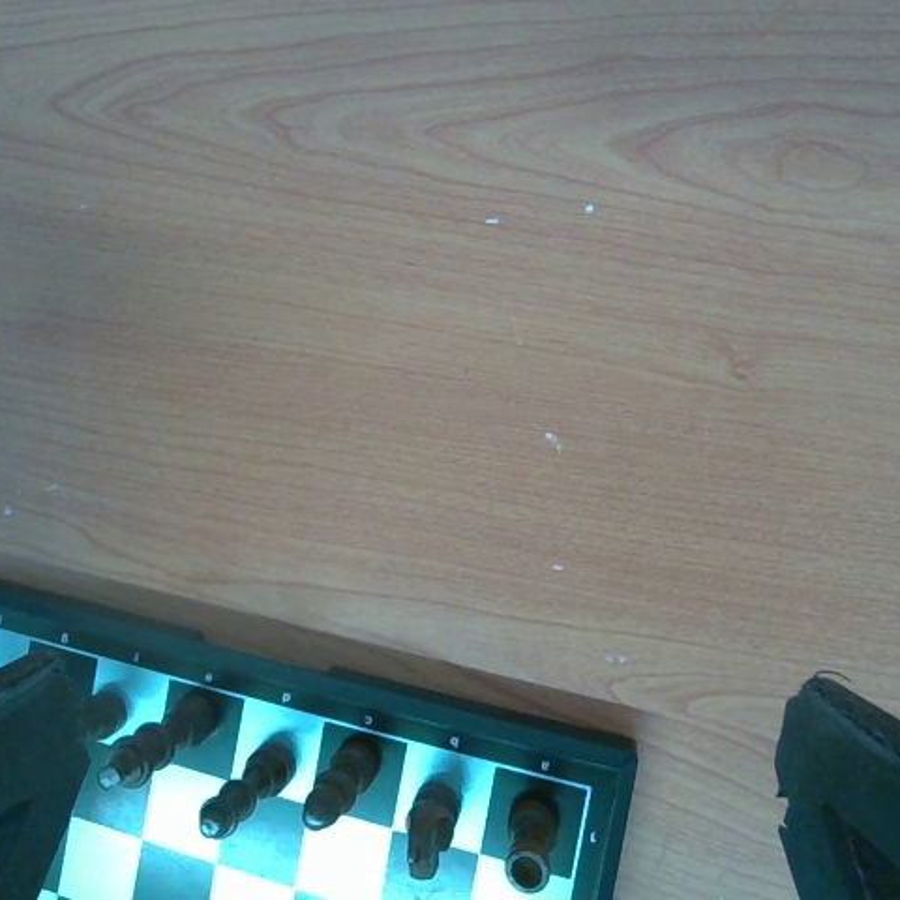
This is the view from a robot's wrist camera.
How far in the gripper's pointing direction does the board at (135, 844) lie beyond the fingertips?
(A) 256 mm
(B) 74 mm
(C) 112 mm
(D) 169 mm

C

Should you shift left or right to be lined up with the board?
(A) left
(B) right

A

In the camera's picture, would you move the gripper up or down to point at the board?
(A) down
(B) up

A

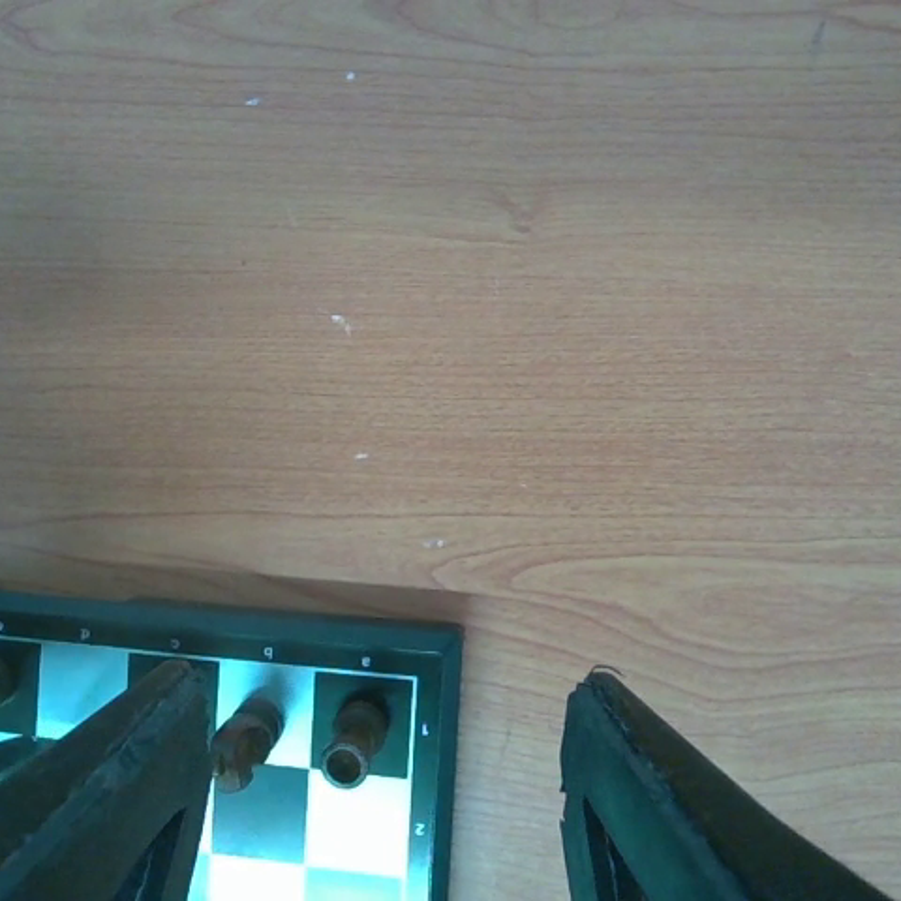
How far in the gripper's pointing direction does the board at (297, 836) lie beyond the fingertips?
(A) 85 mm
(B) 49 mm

A

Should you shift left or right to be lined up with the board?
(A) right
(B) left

B

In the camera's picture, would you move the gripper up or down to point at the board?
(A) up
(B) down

B

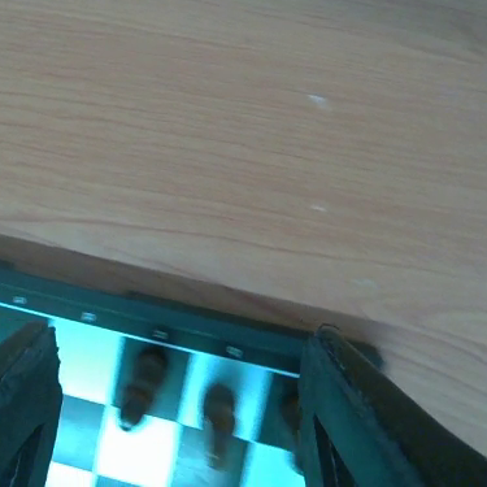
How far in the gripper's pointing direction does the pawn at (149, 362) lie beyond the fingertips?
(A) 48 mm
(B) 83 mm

B

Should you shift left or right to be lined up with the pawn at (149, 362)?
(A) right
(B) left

B

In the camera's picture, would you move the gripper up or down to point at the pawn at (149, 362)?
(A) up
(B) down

B

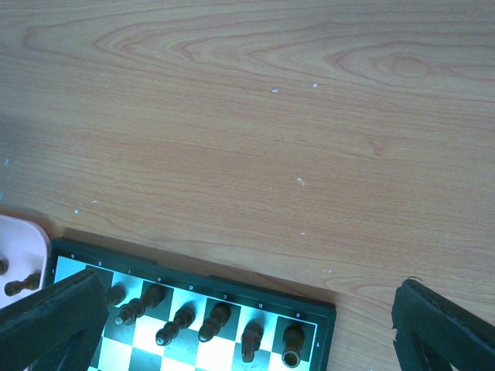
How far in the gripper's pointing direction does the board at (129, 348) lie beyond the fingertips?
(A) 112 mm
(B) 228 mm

A

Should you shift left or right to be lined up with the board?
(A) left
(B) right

A

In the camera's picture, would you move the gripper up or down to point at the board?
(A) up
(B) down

B

